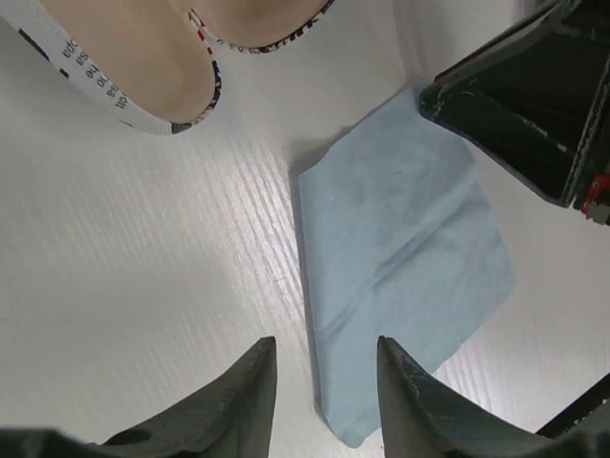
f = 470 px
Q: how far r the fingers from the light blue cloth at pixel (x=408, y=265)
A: roughly 3.9 in
